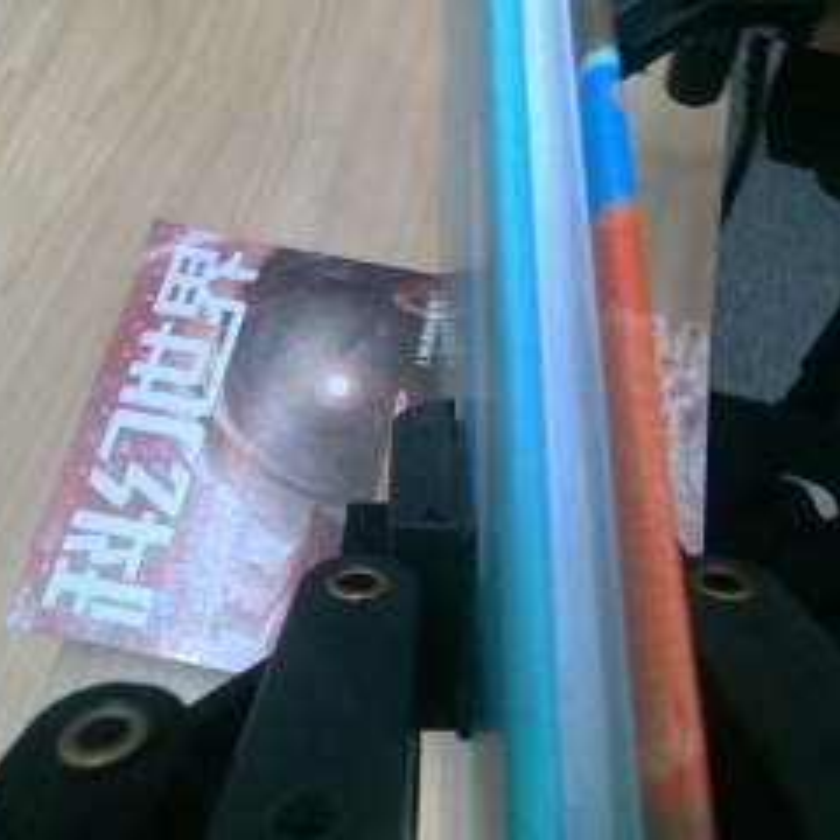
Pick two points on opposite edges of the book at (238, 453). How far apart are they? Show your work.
Real span ≈ 18.4 cm
Opposite edges: (161, 656), (315, 254)
Apparent span = √((315 − 161)² + (656 − 254)²) = 430 px
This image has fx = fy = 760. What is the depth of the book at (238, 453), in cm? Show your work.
Depth = focal length × real span / apparent span = 760 × 18.4 / 430 = 32.5 cm
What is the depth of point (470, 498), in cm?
8.6
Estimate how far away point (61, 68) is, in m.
0.438
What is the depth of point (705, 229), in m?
0.424
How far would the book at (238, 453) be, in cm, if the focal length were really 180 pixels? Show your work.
Depth = focal length × real span / apparent span = 180 × 18.4 / 430 = 7.7 cm
